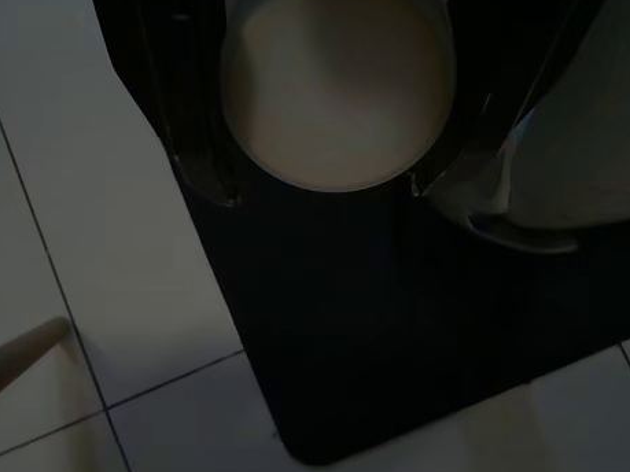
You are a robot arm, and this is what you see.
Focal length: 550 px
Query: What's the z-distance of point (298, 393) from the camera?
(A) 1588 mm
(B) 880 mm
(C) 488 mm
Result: (C)
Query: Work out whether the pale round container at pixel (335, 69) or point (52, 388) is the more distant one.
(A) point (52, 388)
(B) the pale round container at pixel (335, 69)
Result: (A)
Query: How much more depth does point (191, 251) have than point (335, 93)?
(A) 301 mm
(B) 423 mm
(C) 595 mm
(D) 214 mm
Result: (B)
